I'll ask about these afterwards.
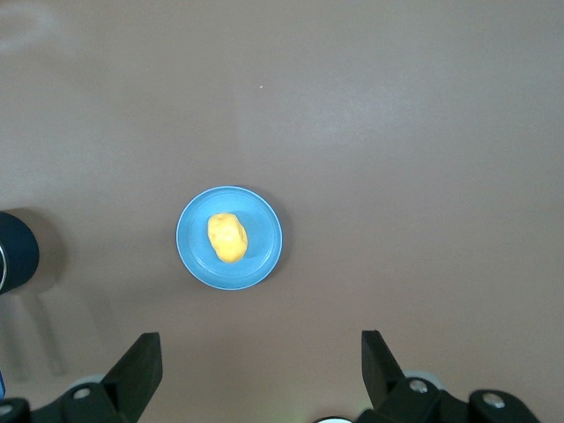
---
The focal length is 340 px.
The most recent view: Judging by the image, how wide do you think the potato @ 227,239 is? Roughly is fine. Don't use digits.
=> six centimetres
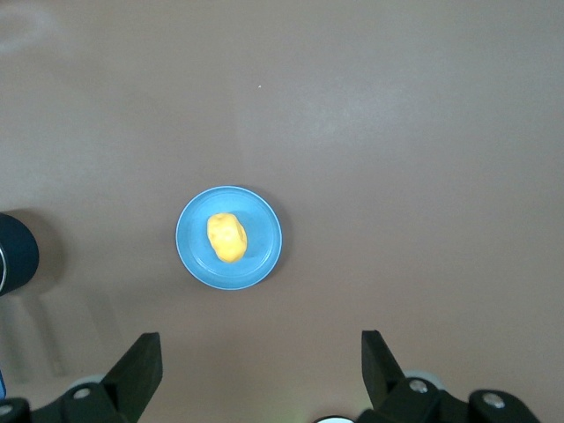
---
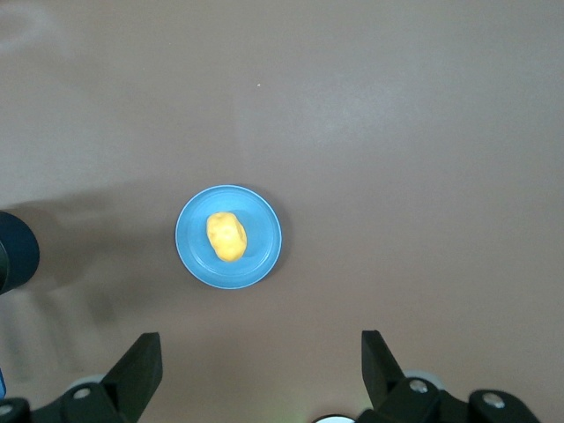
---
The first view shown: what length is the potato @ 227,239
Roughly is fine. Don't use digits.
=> nine centimetres
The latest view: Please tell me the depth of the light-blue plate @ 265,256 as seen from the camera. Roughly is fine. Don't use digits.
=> sixty-four centimetres
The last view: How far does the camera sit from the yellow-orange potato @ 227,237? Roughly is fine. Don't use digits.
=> fifty-nine centimetres
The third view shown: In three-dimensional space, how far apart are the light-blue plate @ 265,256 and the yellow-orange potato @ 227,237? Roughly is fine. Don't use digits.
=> nine centimetres
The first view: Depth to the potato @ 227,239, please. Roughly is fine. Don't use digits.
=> fifty-nine centimetres
